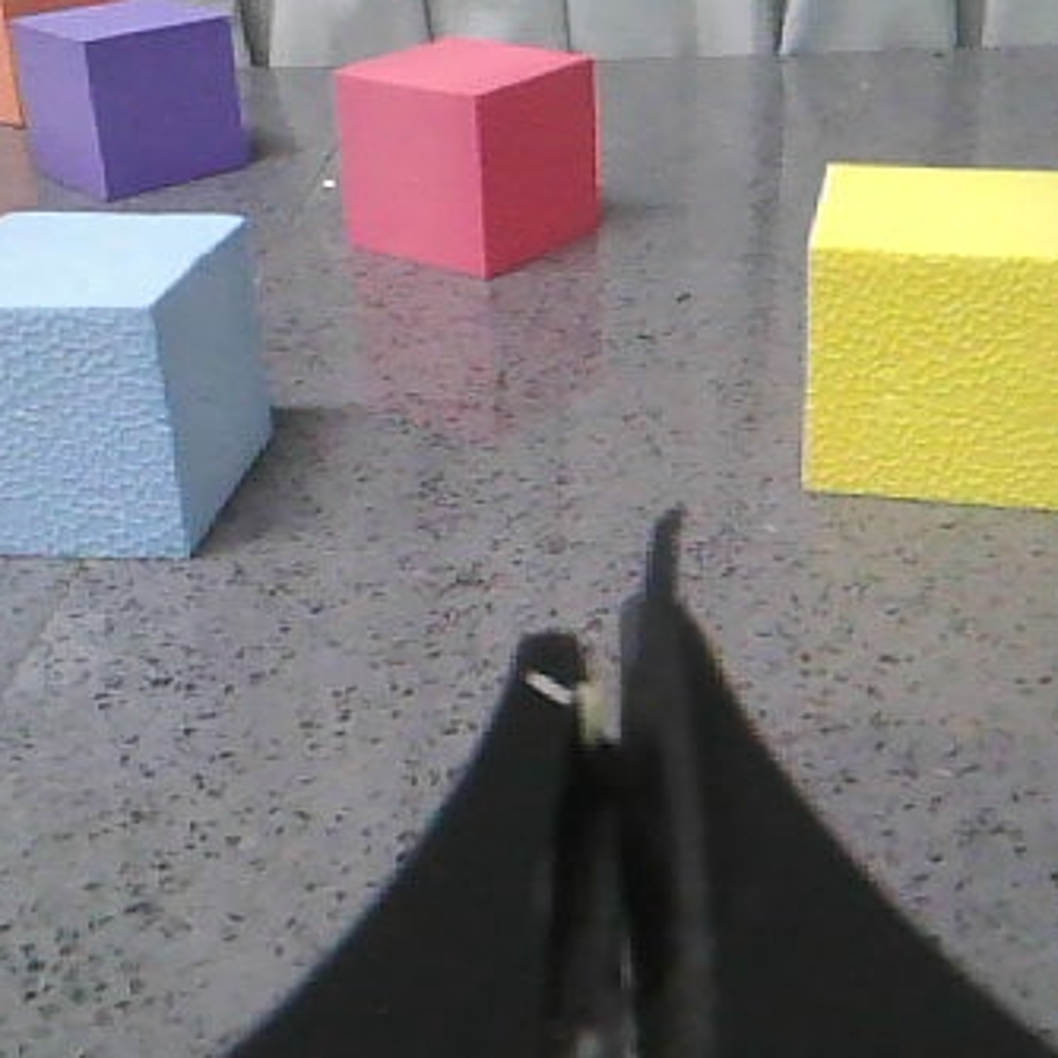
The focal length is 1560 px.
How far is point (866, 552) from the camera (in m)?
0.330
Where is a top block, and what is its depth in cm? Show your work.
Position in the image: (473, 166)
Edge pixels: (343, 158), (597, 158)
Size in pixels = 597 - 343 = 254 px
True size ≈ 8.3 cm
Depth = focal length × true size / size in pixels = 1560 × 8.3 / 254 = 51.0 cm
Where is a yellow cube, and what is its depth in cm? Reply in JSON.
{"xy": [951, 277], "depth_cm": 32.7}
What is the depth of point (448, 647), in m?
0.302
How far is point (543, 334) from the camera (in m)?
0.447
